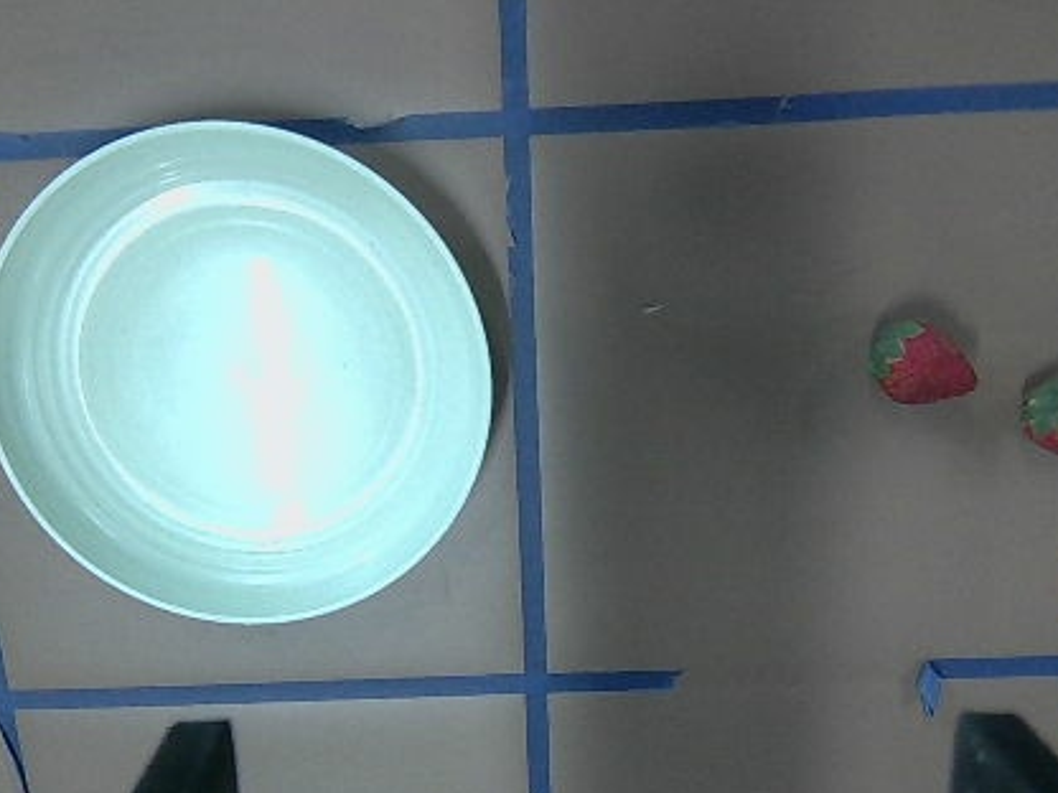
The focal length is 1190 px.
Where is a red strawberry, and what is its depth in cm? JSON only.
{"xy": [919, 364], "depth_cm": 44.3}
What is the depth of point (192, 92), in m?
0.44
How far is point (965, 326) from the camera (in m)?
0.47
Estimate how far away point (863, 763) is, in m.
0.53
